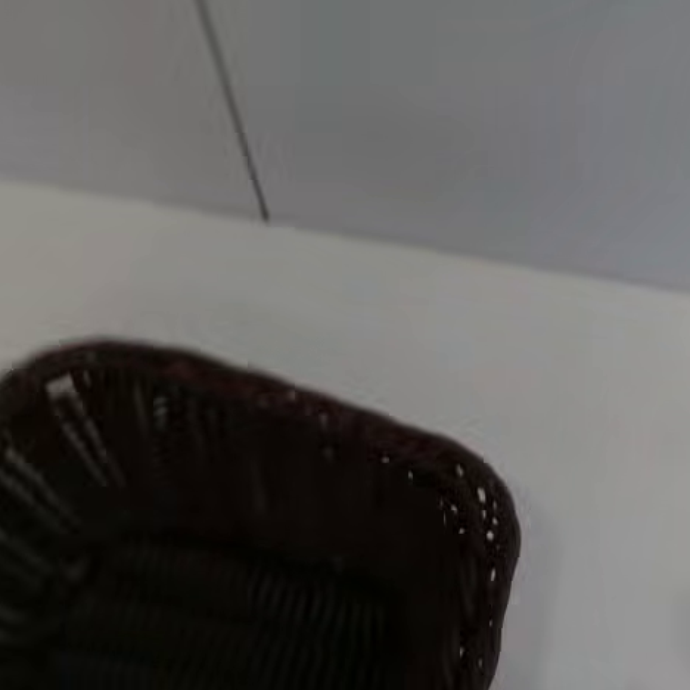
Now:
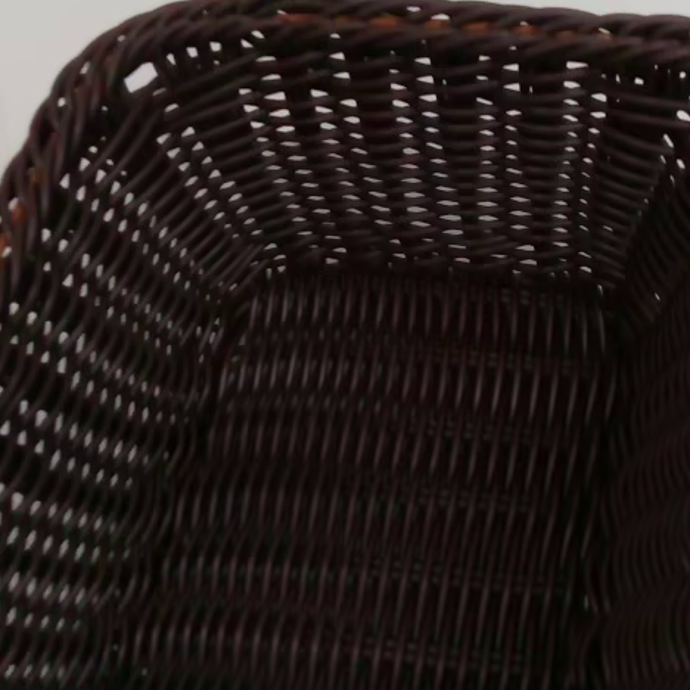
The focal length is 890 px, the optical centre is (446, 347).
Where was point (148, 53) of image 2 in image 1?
[70, 371]
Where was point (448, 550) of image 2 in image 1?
out of view
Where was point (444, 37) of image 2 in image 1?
[284, 414]
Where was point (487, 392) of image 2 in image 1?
[278, 667]
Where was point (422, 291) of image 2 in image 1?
[252, 567]
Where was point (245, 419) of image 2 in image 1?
[82, 650]
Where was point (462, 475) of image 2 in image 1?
out of view
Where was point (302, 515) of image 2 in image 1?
out of view
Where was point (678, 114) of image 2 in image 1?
[437, 502]
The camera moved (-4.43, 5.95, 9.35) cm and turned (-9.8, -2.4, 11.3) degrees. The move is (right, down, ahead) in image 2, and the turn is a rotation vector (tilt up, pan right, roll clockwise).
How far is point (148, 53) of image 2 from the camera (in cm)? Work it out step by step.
In image 1: (70, 371)
Lens distortion: small
Without the rotation = (70, 371) rotated by (9.8, 2.4, -11.3) degrees = (109, 289)
Parallax in y = 289 - 53 = 236 px
Pixels from centre = 289 - 347 = -58 px
Depth = (focal length · move down - pixels from centre · move ahead) / parallax = (890 · 5.95 - (-58) · 9.35) / 236 = (5295.5 - (-542.3)) / 236 = 5837.8 / 236 = 24.7 cm
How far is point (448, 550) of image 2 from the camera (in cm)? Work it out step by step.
In image 1: out of view, so can't triangulate
Depth by eye ≈ 26.6 cm
